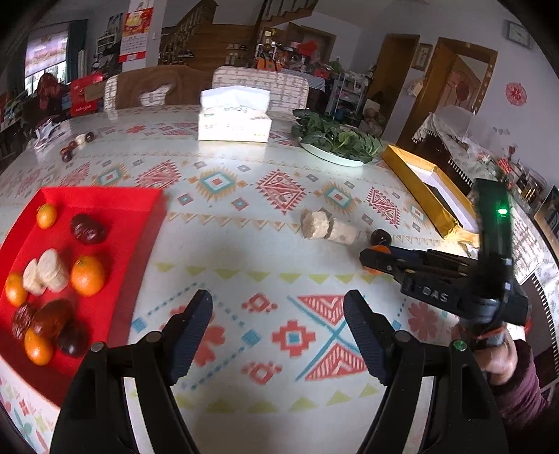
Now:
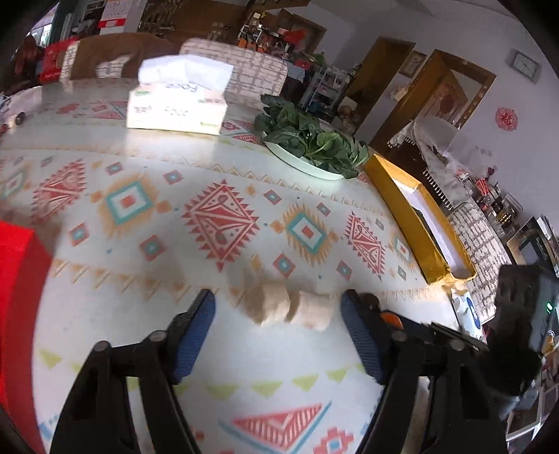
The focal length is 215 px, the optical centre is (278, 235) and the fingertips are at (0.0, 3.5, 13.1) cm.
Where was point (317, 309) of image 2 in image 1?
[346, 227]
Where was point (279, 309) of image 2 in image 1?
[322, 226]
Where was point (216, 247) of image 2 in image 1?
[280, 203]
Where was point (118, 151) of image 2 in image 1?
[198, 154]
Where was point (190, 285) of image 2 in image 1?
[267, 221]
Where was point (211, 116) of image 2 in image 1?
[261, 129]
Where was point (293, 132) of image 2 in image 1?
[320, 134]
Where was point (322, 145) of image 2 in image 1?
[343, 141]
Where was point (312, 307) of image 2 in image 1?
[343, 225]
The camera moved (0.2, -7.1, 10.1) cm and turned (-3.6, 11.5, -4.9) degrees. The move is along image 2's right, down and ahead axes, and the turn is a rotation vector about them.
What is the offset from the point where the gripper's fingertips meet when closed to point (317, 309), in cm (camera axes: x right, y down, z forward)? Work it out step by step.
In image 1: (346, 227)
Lens distortion: small
With the camera's turn undone = (346, 227) rotated by (3.6, -11.5, 4.9) degrees = (302, 218)
Shift in y = 218 − 309 = -91 px
Pixels from centre = 218 − 235 = -17 px
Depth = (focal length × move down − pixels from centre × move ahead) ÷ shift = (215 × (-7.1) − (-17) × 10.1) ÷ (-91) = (-1526.5 − (-171.7)) ÷ (-91) = -1354.8 ÷ (-91) = 14.9 cm
Right of the camera ≈ 2.8 cm
Down from the camera ≈ 5.4 cm
From the fingertips = (right, down, depth) − fingertips = (2.8, 5.4, 14.9) − (0.0, 3.5, 13.1) = (2.8, 1.9, 1.8) cm
Would the fingertips close on that exact spot? no
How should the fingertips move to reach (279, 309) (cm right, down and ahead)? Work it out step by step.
In image 1: (322, 226)
Lens distortion: small
With the camera's turn undone = (322, 226) rotated by (3.6, -11.5, 4.9) degrees = (280, 215)
Shift in y = 215 − 309 = -94 px
Pixels from centre = 215 − 235 = -20 px
Depth = (focal length × move down − pixels from centre × move ahead) ÷ shift = (215 × (-7.1) − (-20) × 10.1) ÷ (-94) = (-1526.5 − (-202)) ÷ (-94) = -1324.5 ÷ (-94) = 14.1 cm
Right of the camera ≈ 0.1 cm
Down from the camera ≈ 5.0 cm
From the fingertips = (right, down, depth) − fingertips = (0.1, 5.0, 14.1) − (0.0, 3.5, 13.1) = (0.1, 1.5, 1.0) cm
Would the fingertips close on that exact spot? maybe
